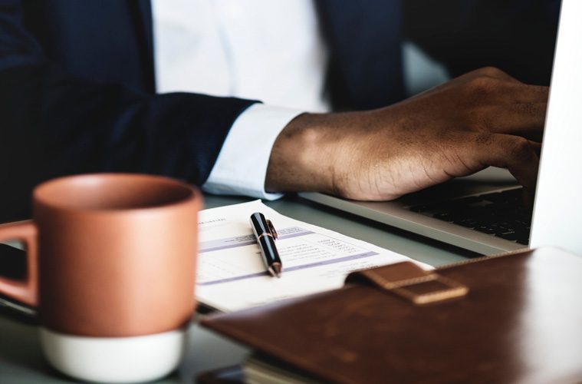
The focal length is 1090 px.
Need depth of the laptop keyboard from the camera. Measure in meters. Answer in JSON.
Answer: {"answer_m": 1.171}
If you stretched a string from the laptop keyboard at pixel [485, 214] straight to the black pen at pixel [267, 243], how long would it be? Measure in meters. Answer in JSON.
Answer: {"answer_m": 0.284}
